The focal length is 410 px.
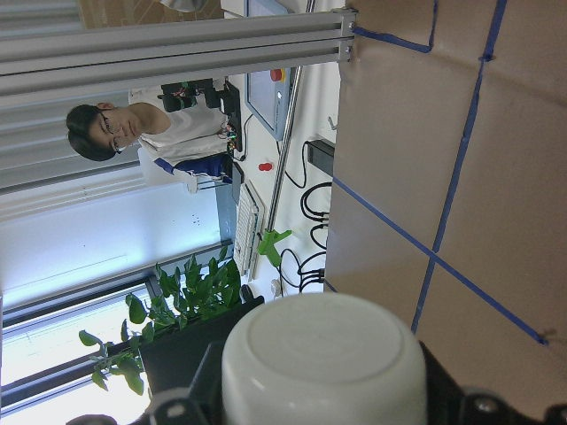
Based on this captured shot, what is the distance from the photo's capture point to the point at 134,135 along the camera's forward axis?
1385 mm

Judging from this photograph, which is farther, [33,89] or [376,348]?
[33,89]

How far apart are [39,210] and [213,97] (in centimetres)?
279.1

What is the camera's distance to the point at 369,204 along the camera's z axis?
646 mm

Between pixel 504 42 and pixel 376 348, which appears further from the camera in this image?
pixel 504 42

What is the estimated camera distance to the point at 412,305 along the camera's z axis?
617mm

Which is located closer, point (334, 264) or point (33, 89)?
point (33, 89)

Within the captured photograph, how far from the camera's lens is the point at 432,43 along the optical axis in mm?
459

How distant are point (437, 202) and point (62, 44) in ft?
1.49

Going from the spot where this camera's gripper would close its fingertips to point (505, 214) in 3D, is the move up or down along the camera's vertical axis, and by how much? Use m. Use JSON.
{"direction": "up", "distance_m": 0.055}

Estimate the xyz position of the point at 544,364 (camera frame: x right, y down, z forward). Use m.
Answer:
(0.279, 0.164, 0.441)

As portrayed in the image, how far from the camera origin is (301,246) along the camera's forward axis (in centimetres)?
107.5

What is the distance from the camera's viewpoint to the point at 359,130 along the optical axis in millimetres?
617

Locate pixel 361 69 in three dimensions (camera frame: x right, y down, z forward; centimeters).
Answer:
(10.6, -20.0, 57.7)

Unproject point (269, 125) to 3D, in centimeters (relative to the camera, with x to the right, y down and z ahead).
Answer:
(-3.8, -21.2, 99.9)

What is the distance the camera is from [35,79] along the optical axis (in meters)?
0.41

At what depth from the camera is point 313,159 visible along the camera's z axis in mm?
852

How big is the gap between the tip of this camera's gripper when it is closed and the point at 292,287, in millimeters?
1050

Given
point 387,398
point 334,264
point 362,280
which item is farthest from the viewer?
point 334,264

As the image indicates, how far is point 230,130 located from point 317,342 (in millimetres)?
1205

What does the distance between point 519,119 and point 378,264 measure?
331 mm

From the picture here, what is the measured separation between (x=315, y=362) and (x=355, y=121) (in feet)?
1.79

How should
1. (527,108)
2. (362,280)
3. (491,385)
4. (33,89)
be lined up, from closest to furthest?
1. (527,108)
2. (33,89)
3. (491,385)
4. (362,280)

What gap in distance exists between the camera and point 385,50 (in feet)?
1.72

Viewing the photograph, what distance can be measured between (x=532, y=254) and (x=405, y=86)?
9.57 inches

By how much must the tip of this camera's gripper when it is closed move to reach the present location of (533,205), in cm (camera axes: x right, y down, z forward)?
(23.3, -6.4, 24.4)

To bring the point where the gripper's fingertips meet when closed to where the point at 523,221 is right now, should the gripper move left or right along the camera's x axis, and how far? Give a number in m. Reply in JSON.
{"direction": "right", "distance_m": 0.230}
